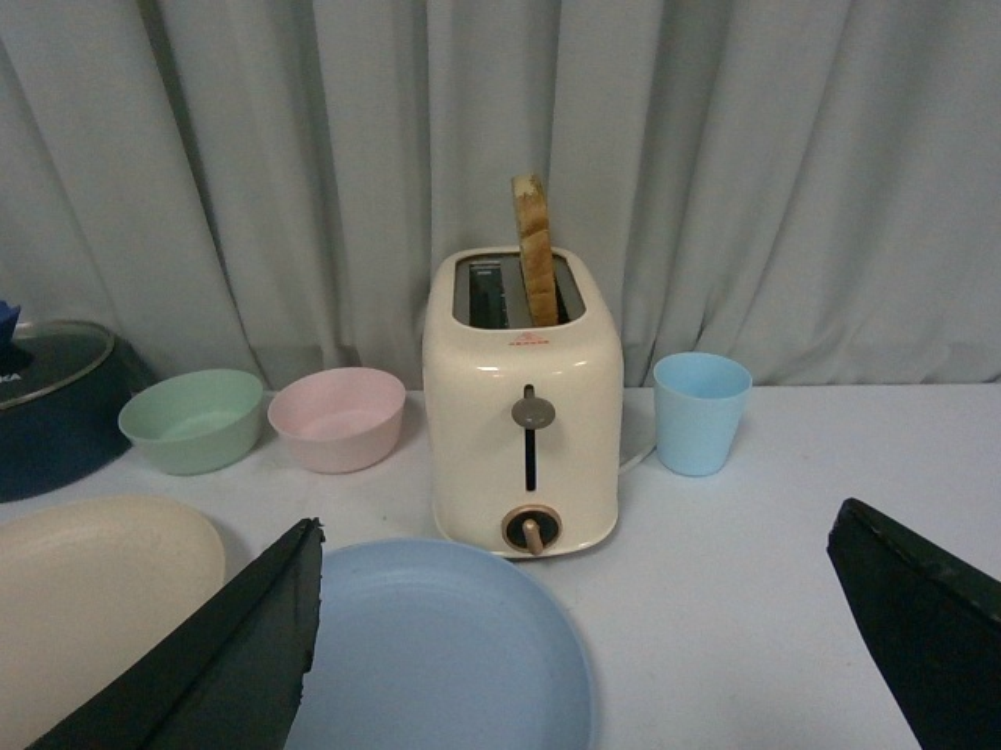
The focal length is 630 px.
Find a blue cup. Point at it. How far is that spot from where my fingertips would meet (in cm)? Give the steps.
Where the fingertips would meet: pixel (550, 522), depth ≈ 10.0 cm
Blue cup: pixel (704, 430), depth ≈ 47.9 cm
Forward = object depth - fingertip depth = 47.9 - 10.0 = 37.9 cm
Right of the fingertips ≈ 14.8 cm
Down from the fingertips ≈ 1.4 cm
Total distance = sqrt(forward^2 + right^2 + down^2) = sqrt(37.9^2 + 14.8^2 + 1.4^2) = 40.7 cm
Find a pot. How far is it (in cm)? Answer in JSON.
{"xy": [64, 378], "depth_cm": 50.1}
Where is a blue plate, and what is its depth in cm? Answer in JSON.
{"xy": [446, 652], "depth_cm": 37.0}
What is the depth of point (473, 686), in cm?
35.0
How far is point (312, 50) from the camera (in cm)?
45.7
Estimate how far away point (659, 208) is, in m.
0.517
